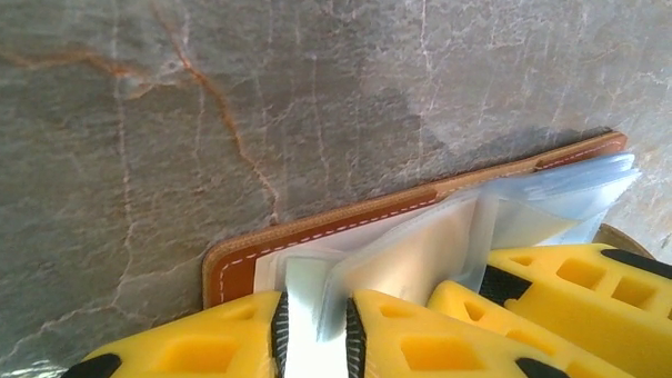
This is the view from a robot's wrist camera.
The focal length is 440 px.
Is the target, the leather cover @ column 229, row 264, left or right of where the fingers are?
Left.
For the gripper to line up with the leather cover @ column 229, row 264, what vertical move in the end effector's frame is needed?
Up: 0.017 m.
